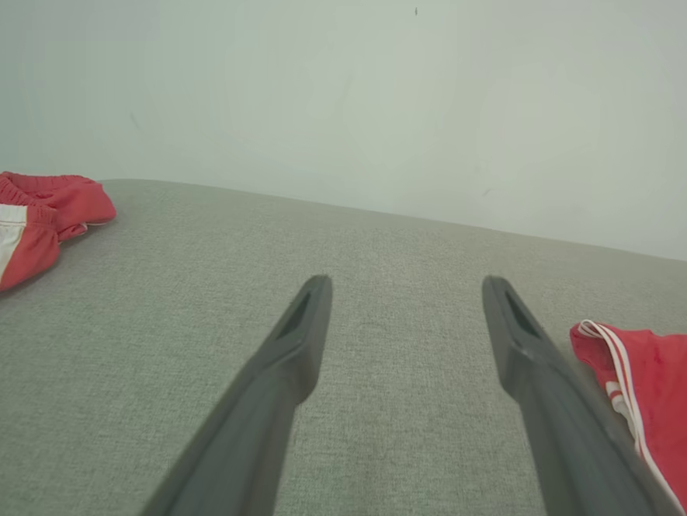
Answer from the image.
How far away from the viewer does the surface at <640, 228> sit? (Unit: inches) 26.2 in
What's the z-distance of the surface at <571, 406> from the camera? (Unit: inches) 2.4 in
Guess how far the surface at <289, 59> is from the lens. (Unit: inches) 22.1 in
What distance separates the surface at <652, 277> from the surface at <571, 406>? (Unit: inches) 18.5 in
